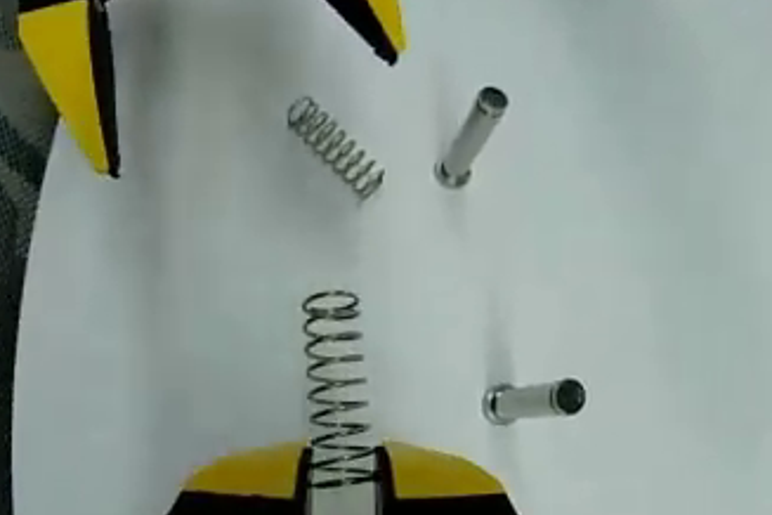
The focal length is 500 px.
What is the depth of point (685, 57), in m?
0.272
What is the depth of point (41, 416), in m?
0.177
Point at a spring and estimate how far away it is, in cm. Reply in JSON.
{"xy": [310, 121], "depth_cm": 22.7}
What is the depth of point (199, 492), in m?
0.084
